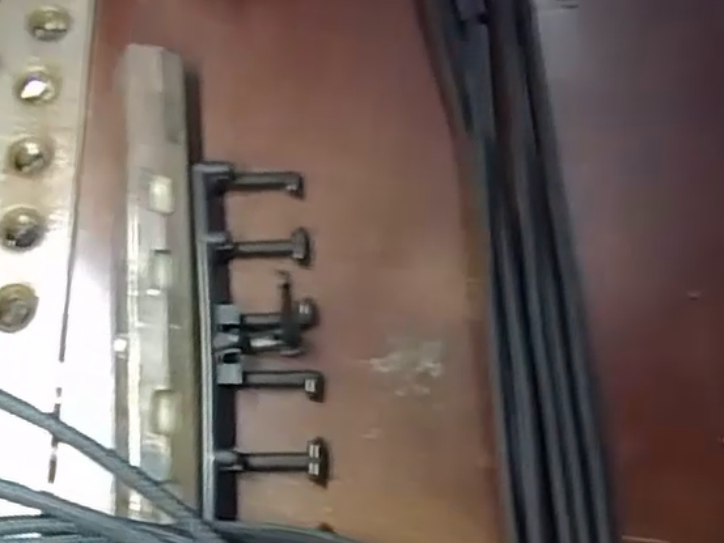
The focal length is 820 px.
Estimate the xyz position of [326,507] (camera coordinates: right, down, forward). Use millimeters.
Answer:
(-10, 62, 217)

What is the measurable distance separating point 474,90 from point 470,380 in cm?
9.3

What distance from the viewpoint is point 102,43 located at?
25.5cm

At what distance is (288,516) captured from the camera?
0.703ft

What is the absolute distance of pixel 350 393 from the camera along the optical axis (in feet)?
0.749

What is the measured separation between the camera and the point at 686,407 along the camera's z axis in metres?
0.247

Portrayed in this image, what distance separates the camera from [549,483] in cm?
23.3

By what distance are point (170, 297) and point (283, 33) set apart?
0.335 feet

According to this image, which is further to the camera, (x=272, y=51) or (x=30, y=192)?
(x=272, y=51)

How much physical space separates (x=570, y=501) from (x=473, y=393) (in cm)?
3.8

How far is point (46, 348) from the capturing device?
218 millimetres

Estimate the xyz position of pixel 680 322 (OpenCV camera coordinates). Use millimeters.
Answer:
(91, 15, 255)

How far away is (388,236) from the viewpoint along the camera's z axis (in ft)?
0.812

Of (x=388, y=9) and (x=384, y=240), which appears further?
(x=388, y=9)

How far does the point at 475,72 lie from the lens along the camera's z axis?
27.0cm

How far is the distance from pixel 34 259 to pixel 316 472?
0.325 feet

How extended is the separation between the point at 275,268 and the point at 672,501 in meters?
0.127

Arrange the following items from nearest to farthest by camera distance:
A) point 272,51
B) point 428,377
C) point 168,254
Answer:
point 168,254 < point 428,377 < point 272,51

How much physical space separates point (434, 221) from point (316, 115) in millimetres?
49

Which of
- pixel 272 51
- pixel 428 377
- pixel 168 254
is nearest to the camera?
pixel 168 254

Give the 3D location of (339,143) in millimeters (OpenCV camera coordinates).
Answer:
(-7, -40, 255)

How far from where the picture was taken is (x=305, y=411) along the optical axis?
0.734 ft

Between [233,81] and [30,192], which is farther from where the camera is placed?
[233,81]
